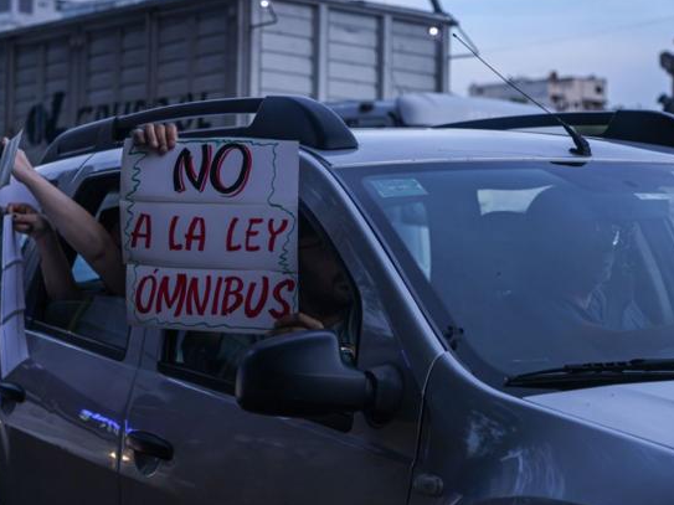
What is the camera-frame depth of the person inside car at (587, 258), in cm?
354.7
